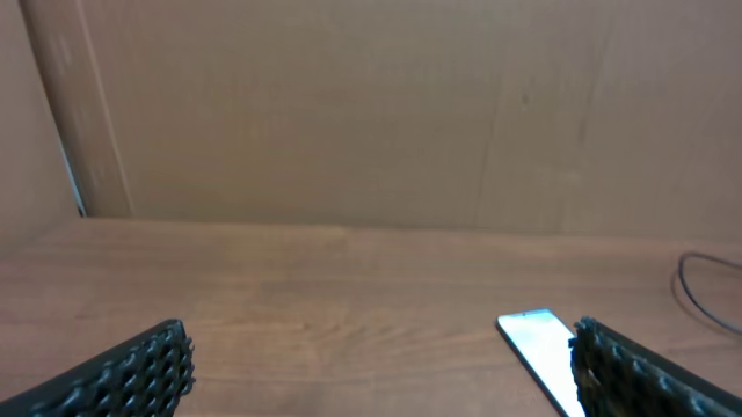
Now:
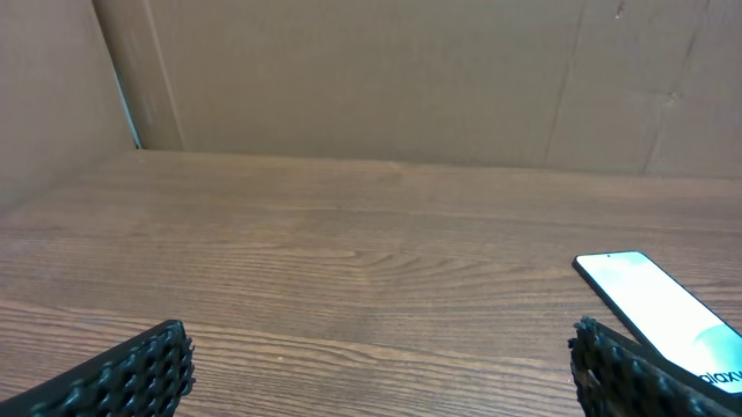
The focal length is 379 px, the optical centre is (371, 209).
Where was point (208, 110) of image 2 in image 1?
[157, 178]
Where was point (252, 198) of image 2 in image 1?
[203, 270]
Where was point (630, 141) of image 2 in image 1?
[543, 205]
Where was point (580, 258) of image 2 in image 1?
[500, 319]
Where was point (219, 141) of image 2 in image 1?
[169, 208]
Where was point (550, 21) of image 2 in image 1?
[469, 108]
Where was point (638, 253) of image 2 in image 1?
[547, 310]
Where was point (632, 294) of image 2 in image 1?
[542, 353]
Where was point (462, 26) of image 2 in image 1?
[396, 110]
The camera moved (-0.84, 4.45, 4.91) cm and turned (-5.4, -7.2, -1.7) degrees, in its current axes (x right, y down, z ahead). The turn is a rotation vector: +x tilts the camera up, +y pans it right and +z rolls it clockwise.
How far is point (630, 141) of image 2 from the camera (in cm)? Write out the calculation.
In image 1: (543, 205)
Lens distortion: small
Without the rotation = (543, 205) rotated by (5.4, 7.2, 1.7) degrees = (606, 174)
Shift in y = 174 - 141 = 33 px
Pixels from centre = 174 - 209 = -35 px
Depth = (focal length × move down - pixels from centre × move ahead) / shift = (379 × 4.45 - (-35) × 4.91) / 33 = (1686.55 - (-171.85)) / 33 = 1858.4 / 33 = 56.3 cm
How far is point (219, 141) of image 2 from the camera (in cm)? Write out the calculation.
In image 1: (169, 208)
Lens distortion: small
Without the rotation = (169, 208) rotated by (5.4, 7.2, 1.7) degrees = (226, 168)
Shift in y = 168 - 141 = 27 px
Pixels from centre = 168 - 209 = -41 px
Depth = (focal length × move down - pixels from centre × move ahead) / shift = (379 × 4.45 - (-41) × 4.91) / 27 = (1686.55 - (-201.31)) / 27 = 1887.86 / 27 = 69.9 cm
